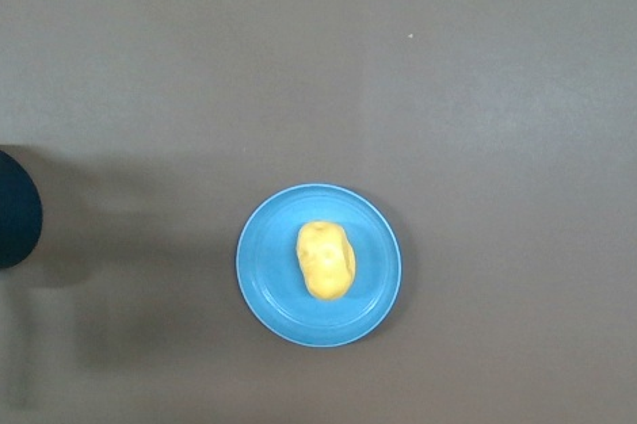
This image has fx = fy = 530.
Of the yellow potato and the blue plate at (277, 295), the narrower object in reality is the yellow potato.
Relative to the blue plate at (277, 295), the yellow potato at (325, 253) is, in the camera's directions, 69 mm to the right, 49 mm up and 61 mm back.
